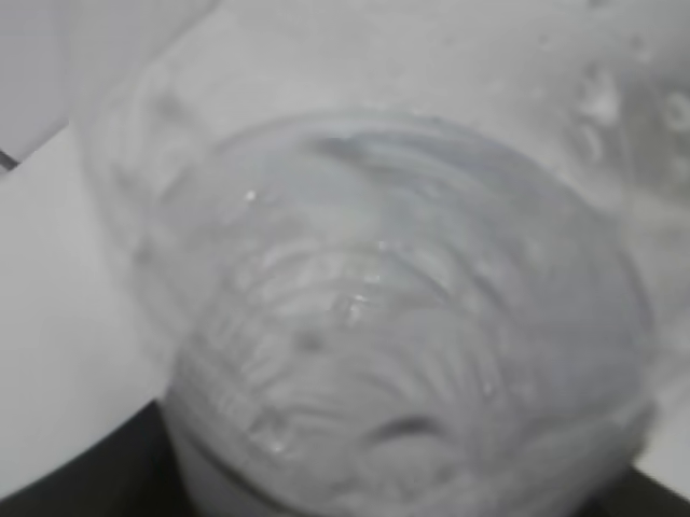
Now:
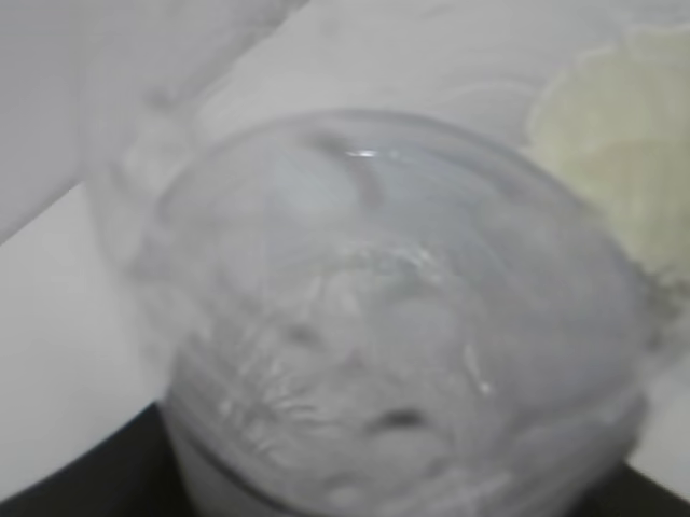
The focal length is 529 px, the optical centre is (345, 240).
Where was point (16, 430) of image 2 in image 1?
[126, 304]
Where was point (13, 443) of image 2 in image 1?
[124, 316]
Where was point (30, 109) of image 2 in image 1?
out of view
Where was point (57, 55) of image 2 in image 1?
out of view
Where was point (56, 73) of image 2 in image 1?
out of view
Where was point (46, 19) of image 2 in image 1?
out of view
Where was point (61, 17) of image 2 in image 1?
out of view
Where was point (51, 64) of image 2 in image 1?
out of view
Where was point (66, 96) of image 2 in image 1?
out of view
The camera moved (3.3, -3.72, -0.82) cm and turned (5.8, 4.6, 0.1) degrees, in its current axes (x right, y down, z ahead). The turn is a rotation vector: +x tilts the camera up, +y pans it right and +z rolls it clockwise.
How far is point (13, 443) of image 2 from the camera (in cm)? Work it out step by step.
Same point in image 1: (124, 316)
Lens distortion: small
Without the rotation = (124, 316) rotated by (-5.8, -4.6, -0.1) degrees = (67, 376)
Shift in y = 376 - 443 = -67 px
Pixels from centre = 376 - 240 = 136 px
Depth = (focal length · move down - pixels from centre · move ahead) / shift = (529 · (-3.72) - 136 · (-0.82)) / (-67) = (-1967.88 - (-111.52)) / (-67) = -1856.36 / (-67) = 27.7 cm
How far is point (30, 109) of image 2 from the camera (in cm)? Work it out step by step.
Same point in image 1: out of view, so can't triangulate
Depth by eye ≈ 33.4 cm
